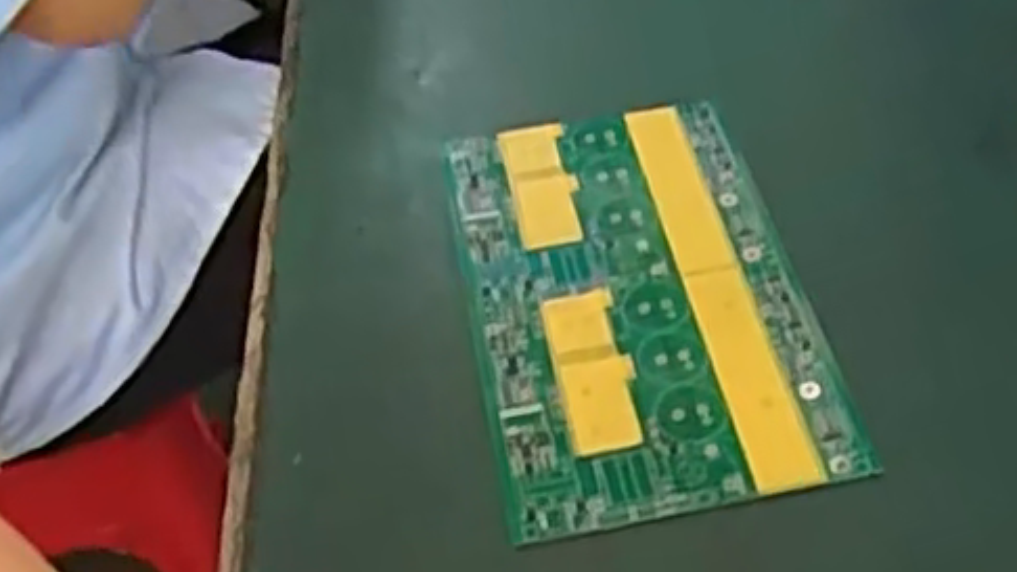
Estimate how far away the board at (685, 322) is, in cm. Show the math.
Edges: (612, 113), (694, 514)
Physical size: about 18.2 cm
Size in the image = sqrt((694 - 612)^2 + (514 - 113)^2) = 409 px
Focal length: about 1290 px
Depth = focal length * physical size / size in the image = 1290 * 18.2 / 409 = 57.4 cm
